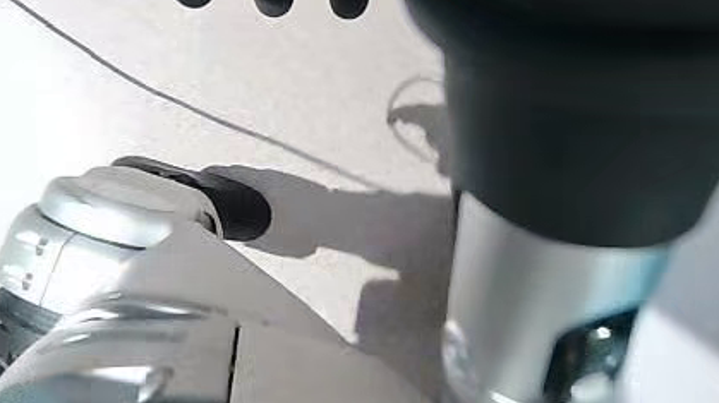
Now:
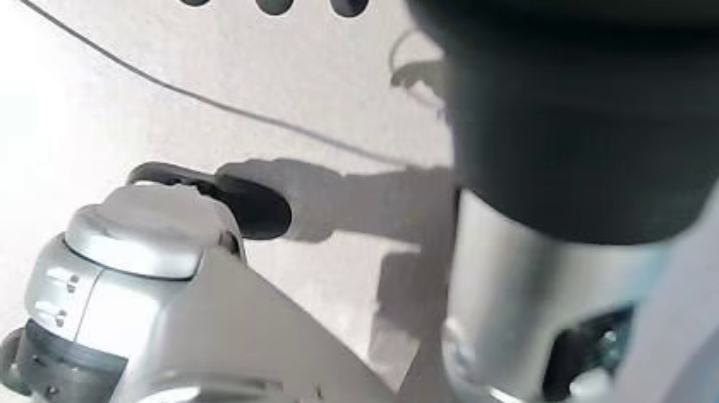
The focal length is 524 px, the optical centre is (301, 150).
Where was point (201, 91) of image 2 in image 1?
[183, 90]
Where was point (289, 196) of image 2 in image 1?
[271, 200]
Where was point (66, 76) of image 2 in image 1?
[45, 71]
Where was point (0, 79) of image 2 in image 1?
out of view
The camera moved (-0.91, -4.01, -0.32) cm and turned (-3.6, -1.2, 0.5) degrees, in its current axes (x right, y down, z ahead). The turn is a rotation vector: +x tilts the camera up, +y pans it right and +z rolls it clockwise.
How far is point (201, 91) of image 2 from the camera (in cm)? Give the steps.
Same point in image 1: (183, 90)
Lens distortion: small
Corrected for the turn = (183, 90) rotated by (3.6, 1.2, -0.5) degrees = (193, 58)
Shift in y = 58 - 91 = -33 px
Pixels from centre = 58 - 150 = -92 px
Depth = (focal length * move down - pixels from centre * move ahead) / shift = (524 * (-4.01) - (-92) * (-0.32)) / (-33) = (-2101.24 - 29.44) / (-33) = -2130.68 / (-33) = 64.6 cm
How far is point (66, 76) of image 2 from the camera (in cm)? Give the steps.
Same point in image 1: (45, 71)
Lens distortion: small
Corrected for the turn = (45, 71) rotated by (3.6, 1.2, -0.5) degrees = (55, 40)
Shift in y = 40 - 76 = -36 px
Pixels from centre = 40 - 150 = -110 px
Depth = (focal length * move down - pixels from centre * move ahead) / shift = (524 * (-4.01) - (-110) * (-0.32)) / (-36) = (-2101.24 - 35.2) / (-36) = -2136.44 / (-36) = 59.3 cm
